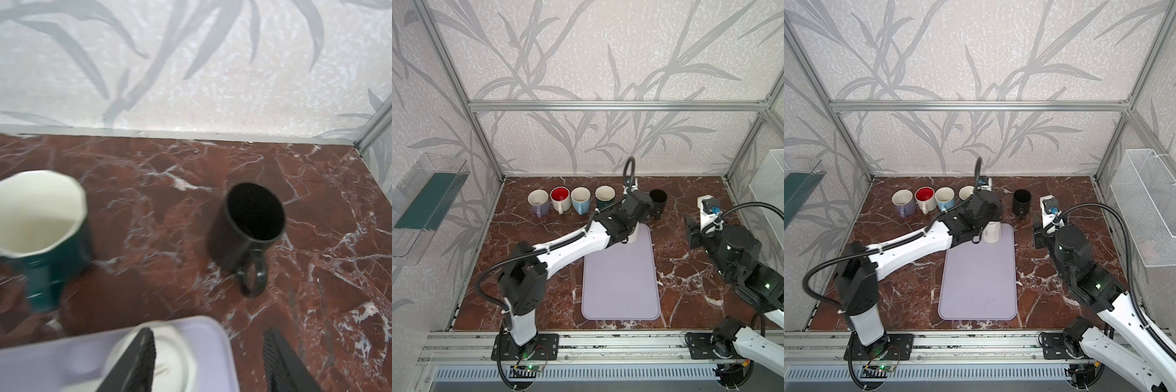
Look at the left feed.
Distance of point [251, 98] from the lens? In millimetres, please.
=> Around 486 mm.
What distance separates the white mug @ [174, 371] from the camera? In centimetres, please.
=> Roughly 17.9 cm.
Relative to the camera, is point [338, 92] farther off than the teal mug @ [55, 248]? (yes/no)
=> Yes
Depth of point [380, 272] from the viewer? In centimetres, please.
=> Roughly 39.8 cm.
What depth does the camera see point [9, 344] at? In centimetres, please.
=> Point [9, 344] sits about 26.3 cm away.
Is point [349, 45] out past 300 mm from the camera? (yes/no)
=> Yes
